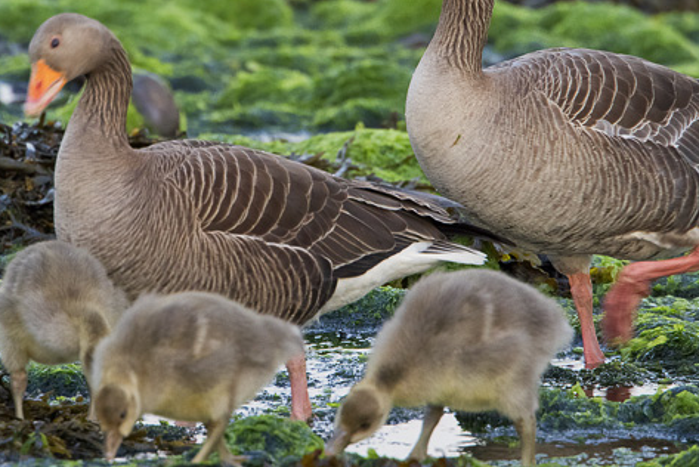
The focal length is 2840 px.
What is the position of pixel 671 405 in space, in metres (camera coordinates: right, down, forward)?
(1.52, 0.81, 13.46)

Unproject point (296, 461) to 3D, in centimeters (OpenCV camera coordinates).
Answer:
(-21, 88, 1101)

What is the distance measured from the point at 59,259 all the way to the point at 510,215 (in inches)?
148

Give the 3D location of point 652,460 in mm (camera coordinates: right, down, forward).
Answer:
(1318, 987, 12372)

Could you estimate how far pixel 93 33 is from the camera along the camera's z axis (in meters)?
14.1

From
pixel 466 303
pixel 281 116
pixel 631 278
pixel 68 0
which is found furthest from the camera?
pixel 68 0

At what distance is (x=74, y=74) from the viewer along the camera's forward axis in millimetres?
14131

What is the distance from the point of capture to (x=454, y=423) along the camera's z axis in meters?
13.6

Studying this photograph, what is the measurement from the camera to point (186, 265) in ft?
44.9

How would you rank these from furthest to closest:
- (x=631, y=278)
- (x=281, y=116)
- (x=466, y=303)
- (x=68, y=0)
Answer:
(x=68, y=0), (x=281, y=116), (x=631, y=278), (x=466, y=303)

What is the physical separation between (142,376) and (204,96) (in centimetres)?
1584

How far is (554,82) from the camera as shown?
15.9 meters

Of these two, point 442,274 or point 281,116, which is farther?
point 281,116

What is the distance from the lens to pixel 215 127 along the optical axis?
2493cm

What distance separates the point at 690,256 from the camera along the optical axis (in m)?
16.8

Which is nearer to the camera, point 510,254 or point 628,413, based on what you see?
point 628,413

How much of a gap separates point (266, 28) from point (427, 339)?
845 inches

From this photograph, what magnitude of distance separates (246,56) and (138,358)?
1873 centimetres

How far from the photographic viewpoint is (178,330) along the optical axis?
11248 mm

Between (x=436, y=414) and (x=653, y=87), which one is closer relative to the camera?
(x=436, y=414)

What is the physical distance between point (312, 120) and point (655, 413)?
39.4 feet

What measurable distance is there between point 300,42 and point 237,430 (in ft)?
63.6

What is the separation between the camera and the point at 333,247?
47.6ft
